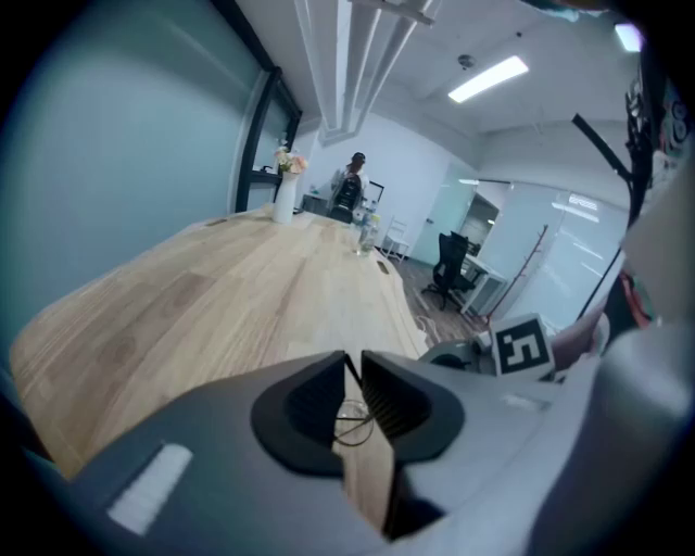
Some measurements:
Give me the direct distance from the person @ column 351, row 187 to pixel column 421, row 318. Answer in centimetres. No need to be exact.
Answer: 203 centimetres
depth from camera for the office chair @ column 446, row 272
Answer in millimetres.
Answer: 2178 millimetres
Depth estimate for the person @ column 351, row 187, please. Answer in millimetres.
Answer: 2166 millimetres
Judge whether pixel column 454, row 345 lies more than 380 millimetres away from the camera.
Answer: No
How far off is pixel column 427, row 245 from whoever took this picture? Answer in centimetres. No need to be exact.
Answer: 397 centimetres
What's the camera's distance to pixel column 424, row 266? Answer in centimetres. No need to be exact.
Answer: 420 centimetres
